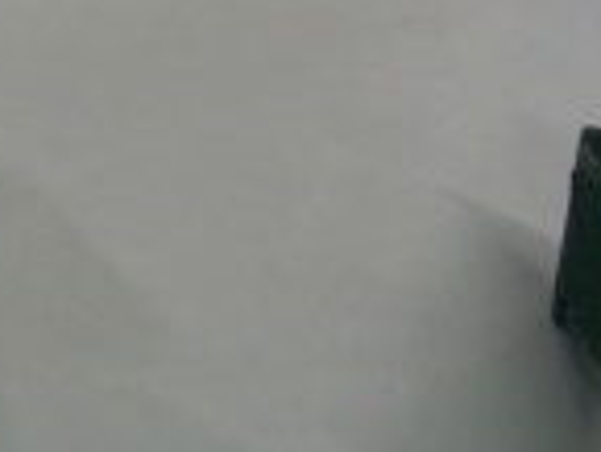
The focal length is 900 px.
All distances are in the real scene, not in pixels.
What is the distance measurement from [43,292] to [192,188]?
0.025 m

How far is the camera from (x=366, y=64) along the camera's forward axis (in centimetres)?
13.9

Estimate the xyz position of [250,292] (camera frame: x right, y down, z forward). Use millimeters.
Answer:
(-7, 9, 123)

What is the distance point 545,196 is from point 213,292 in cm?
5.0

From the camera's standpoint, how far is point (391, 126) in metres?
0.136

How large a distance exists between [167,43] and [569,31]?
0.065m

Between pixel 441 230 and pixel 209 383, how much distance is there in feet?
0.130

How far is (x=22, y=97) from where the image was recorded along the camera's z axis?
12.4 cm

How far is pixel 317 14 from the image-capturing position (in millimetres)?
140

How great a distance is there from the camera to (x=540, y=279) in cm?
13.1

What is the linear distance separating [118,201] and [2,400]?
0.097 ft

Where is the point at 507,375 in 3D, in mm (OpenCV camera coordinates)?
(26, 19, 125)

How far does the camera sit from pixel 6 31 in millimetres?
128

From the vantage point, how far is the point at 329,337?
12.3 cm

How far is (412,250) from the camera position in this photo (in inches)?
5.11

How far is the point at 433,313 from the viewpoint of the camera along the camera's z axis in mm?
127

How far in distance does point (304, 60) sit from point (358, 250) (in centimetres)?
3.1

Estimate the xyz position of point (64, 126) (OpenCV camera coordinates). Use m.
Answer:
(-0.033, -0.014, 0.123)
